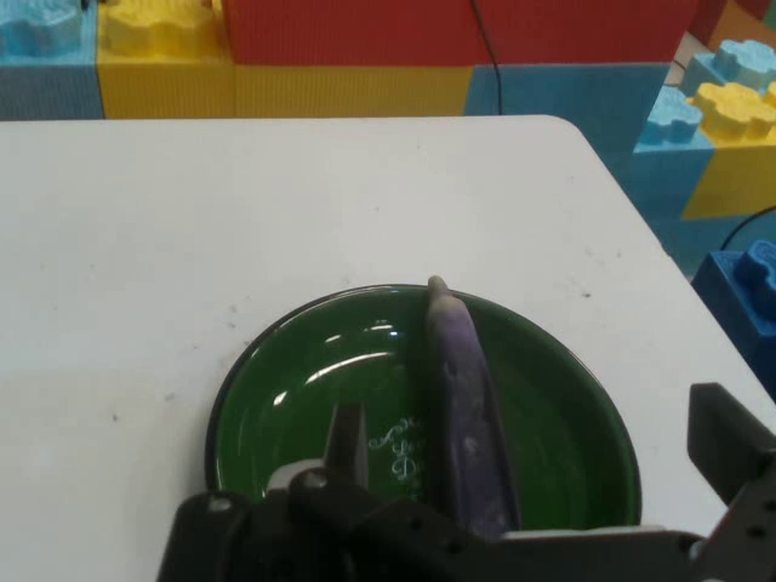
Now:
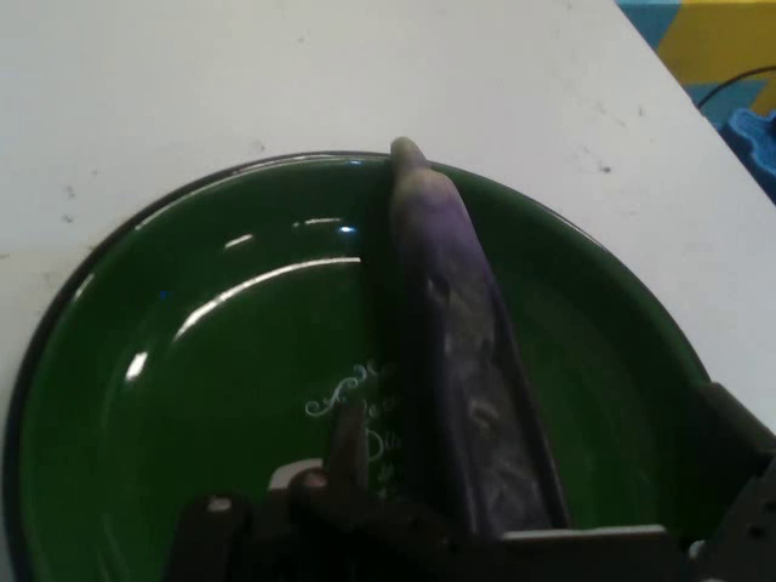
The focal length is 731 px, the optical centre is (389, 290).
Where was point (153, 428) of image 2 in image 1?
[280, 447]
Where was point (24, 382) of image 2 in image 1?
[216, 414]
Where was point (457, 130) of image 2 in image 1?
[480, 267]
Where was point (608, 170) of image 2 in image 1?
[588, 296]
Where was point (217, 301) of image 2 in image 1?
[318, 375]
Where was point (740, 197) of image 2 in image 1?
[689, 316]
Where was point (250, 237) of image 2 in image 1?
[339, 336]
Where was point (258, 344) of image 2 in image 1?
[342, 403]
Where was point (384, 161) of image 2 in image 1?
[424, 290]
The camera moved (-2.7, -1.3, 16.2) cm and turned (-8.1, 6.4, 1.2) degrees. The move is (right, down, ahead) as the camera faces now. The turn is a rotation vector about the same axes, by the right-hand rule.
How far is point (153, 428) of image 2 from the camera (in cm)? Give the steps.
Same point in image 1: (280, 447)
Lens distortion: small
Without the rotation = (280, 447) rotated by (8.1, -6.4, -1.2) degrees = (200, 347)
Shift in y = 347 - 428 = -81 px
Pixels from centre = 347 - 290 = 57 px
Depth = (focal length * move down - pixels from centre * move ahead) / shift = (731 * (-1.3) - 57 * 16.2) / (-81) = (-950.3 - 923.4) / (-81) = -1873.7 / (-81) = 23.1 cm
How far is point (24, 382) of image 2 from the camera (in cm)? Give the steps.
Same point in image 1: (216, 414)
Lens distortion: small
Without the rotation = (216, 414) rotated by (8.1, -6.4, -1.2) degrees = (132, 316)
Shift in x = 132 - 24 = 108 px
Pixels from centre = 132 - 389 = -257 px
Depth = (focal length * move right - pixels from centre * move ahead) / shift = (731 * (-2.7) - (-257) * 16.2) / 108 = (-1973.7 - (-4163.4)) / 108 = 2189.7 / 108 = 20.3 cm
